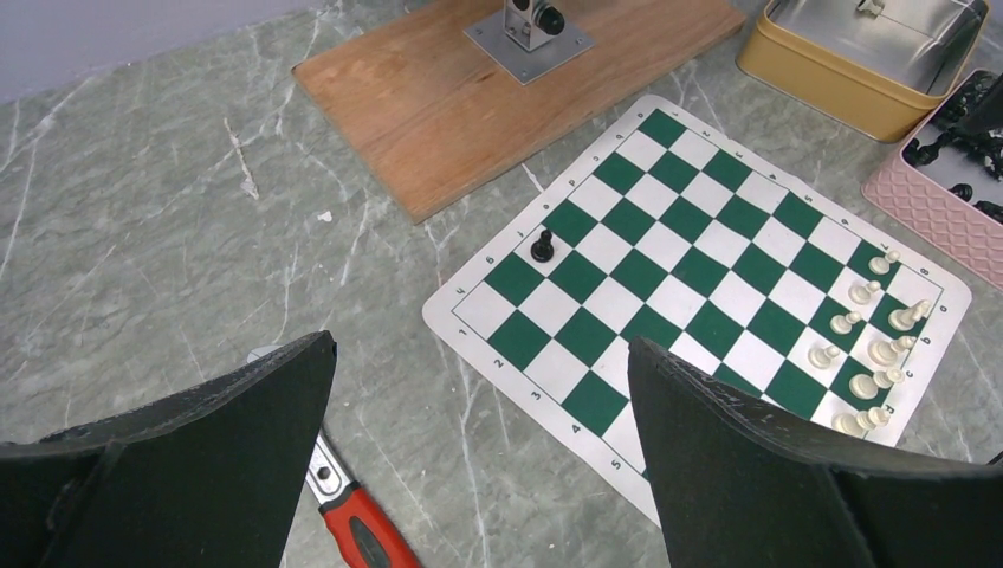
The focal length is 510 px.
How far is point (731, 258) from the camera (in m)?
0.43
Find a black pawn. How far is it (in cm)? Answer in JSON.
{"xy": [541, 251], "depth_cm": 42.5}
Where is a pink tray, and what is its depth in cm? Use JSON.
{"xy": [900, 189], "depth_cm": 43.9}
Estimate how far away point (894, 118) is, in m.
0.48
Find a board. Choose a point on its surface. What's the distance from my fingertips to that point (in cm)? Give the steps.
Where the fingertips would meet: at (479, 347), depth: about 14.9 cm
Board: at (712, 259), depth: about 43.5 cm
Forward = object depth - fingertip depth = 43.5 - 14.9 = 28.6 cm
Right of the fingertips: about 18.7 cm
Down from the fingertips: about -4.1 cm
Distance = sqrt(forward^2 + right^2 + down^2) = sqrt(28.6^2 + 18.7^2 + (-4.1)^2) = 34.4 cm
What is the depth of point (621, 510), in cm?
34.8
